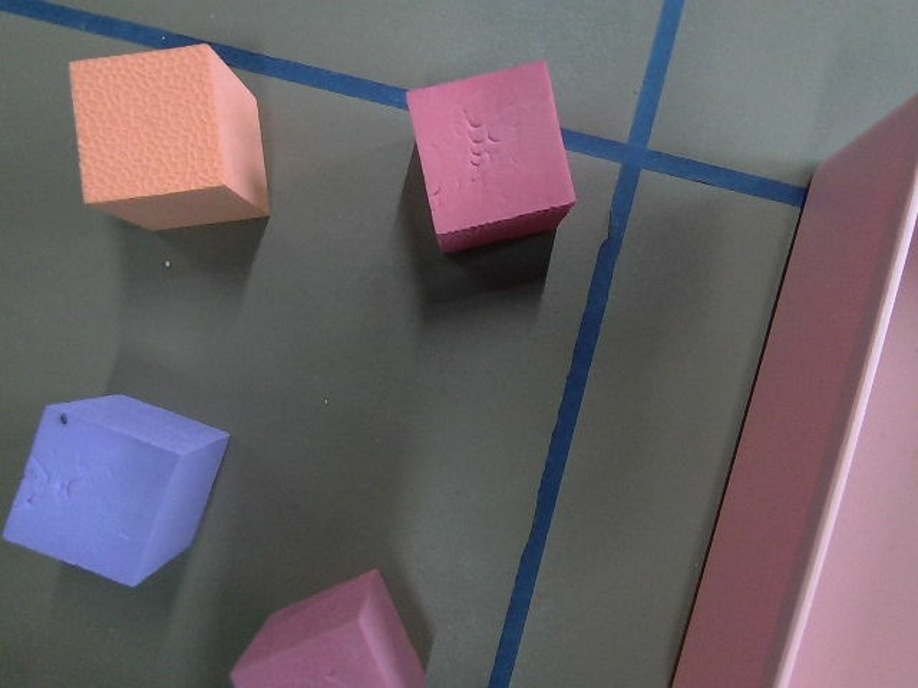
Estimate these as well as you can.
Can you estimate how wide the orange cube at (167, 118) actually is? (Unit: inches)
about 3.1 inches
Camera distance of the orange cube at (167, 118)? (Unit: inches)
about 10.9 inches
